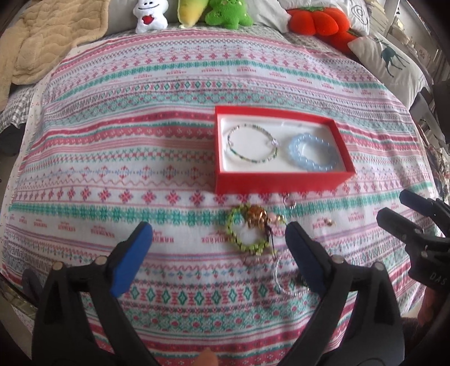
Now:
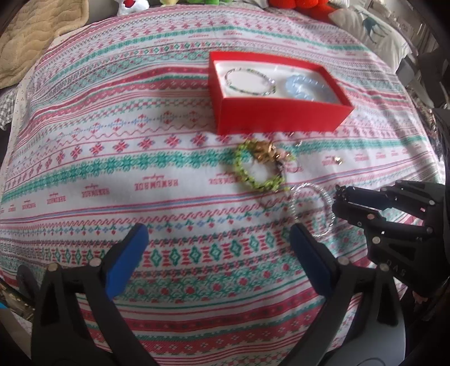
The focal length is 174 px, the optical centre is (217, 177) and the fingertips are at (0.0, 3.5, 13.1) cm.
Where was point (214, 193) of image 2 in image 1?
[204, 252]
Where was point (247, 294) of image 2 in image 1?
[220, 333]
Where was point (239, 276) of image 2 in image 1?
[215, 319]
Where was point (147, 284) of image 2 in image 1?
[142, 313]
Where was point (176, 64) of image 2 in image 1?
[184, 108]
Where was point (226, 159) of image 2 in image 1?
[219, 220]
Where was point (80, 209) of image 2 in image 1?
[88, 243]
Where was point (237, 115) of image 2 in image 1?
[233, 184]
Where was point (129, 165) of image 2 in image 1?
[133, 218]
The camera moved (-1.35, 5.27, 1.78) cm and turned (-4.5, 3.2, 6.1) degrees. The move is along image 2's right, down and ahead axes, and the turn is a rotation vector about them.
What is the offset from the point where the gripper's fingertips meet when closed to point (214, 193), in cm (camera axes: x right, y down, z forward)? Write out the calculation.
Match in image 1: (204, 252)
Lens distortion: too large to triangulate
Estimated depth ≈ 16.3 cm
Right of the camera = (x - centre x) × depth / focal length = (214 - 217) × 16.3 / 174 = -0.3 cm
Down from the camera = (y - centre y) × depth / focal length = (193 - 177) × 16.3 / 174 = 1.5 cm
From the fingertips = (right, down, depth) - fingertips = (-0.3, 1.5, 16.3) - (0.0, 3.5, 13.1) = (-0.3, -2.0, 3.2) cm
Is that point where the fingertips would close? no
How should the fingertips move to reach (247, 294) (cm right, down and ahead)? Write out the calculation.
Match in image 1: (220, 333)
Lens distortion: significant, but it mostly cancels in the depth
With the camera's turn undone = (220, 333) rotated by (4.5, -3.2, -6.1) degrees = (225, 309)
Disparity in x = 225 - 247 = -22 px
Pixels from centre = 225 - 217 = 8 px
Depth = (focal length × move right - pixels from centre × move ahead) / disparity = (174 × (-1.35) - 8 × 1.78) / (-22) = (-234.9 - 14.24) / (-22) = -249.14 / (-22) = 11.3 cm
Right of the camera ≈ 2.4 cm
Down from the camera ≈ 9.3 cm
From the fingertips = (right, down, depth) - fingertips = (2.4, 9.3, 11.3) - (0.0, 3.5, 13.1) = (2.4, 5.8, -1.8) cm
Is that point where the fingertips would close? no
